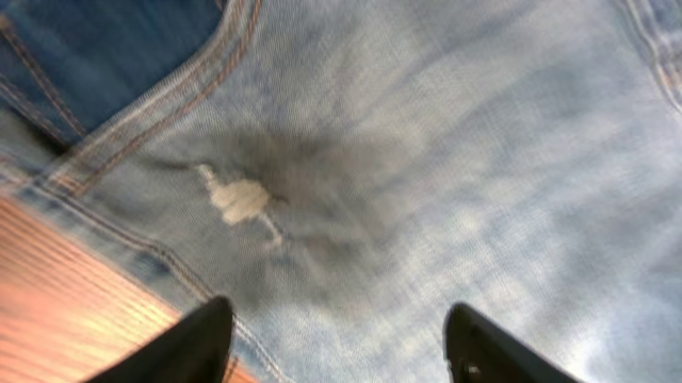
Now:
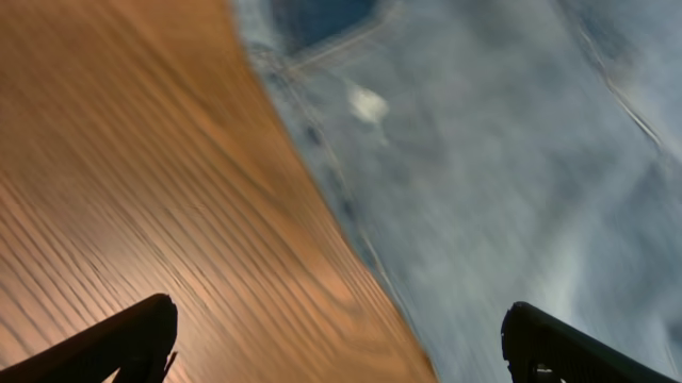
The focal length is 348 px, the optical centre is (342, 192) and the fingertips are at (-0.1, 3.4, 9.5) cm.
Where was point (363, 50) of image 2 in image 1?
[189, 103]
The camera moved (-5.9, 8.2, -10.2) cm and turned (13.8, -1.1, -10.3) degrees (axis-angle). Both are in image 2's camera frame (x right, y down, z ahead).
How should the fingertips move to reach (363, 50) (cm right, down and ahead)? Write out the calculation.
Same point in image 1: (189, 103)
Lens distortion: small
With the camera's turn undone = (189, 103) rotated by (-13.8, 1.1, 10.3) degrees = (213, 165)
Shift in x = 213 - 363 = -150 px
Pixels from centre = 213 - 342 = -129 px
Depth = (focal length · move right - pixels from centre · move ahead) / shift = (348 · (-5.9) - (-129) · (-10.2)) / (-150) = (-2053.2 - 1315.8) / (-150) = -3369 / (-150) = 22.5 cm
Right of the camera = (x - centre x) · depth / focal length = (363 - 342) · 22.5 / 348 = 1.4 cm
Down from the camera = (y - centre y) · depth / focal length = (50 - 192) · 22.5 / 348 = -9.2 cm
Offset = (right, down, depth) - fingertips = (1.4, -9.2, 22.5) - (-0.1, 3.4, 9.5) = (1.5, -12.6, 13.0) cm
If I closed now, would that point be between the fingertips? no
